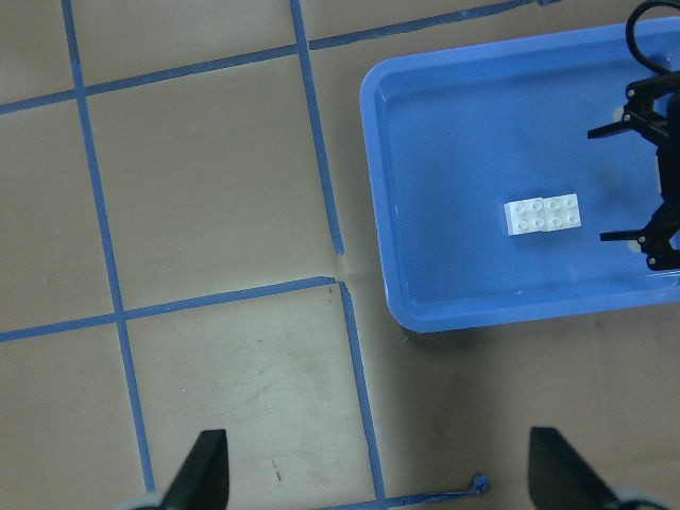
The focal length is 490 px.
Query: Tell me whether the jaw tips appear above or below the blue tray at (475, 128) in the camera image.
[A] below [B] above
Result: A
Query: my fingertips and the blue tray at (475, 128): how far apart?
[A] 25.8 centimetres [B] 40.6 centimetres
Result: B
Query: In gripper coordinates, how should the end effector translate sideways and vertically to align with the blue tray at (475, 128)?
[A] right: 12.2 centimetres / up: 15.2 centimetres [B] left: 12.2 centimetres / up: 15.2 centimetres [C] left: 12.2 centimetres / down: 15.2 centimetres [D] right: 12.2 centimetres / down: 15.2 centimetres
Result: A
